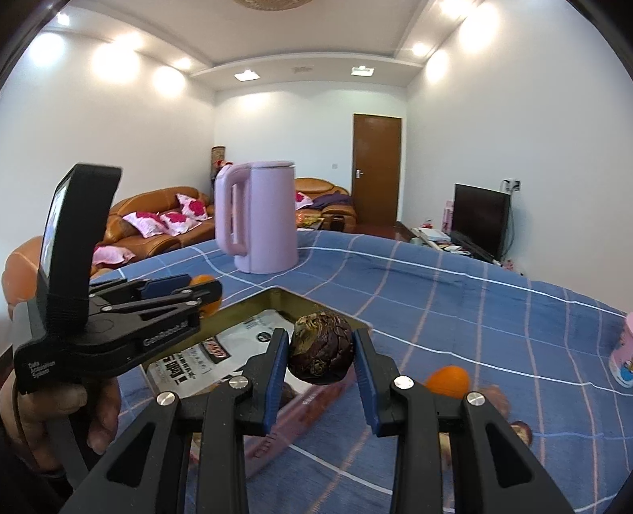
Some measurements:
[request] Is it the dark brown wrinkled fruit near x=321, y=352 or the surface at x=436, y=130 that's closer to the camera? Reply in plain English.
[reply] Of the dark brown wrinkled fruit near x=321, y=352 and the surface at x=436, y=130, the camera is closer to the dark brown wrinkled fruit near x=321, y=352.
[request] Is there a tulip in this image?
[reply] no
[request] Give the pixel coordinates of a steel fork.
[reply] There isn't a steel fork in this view.
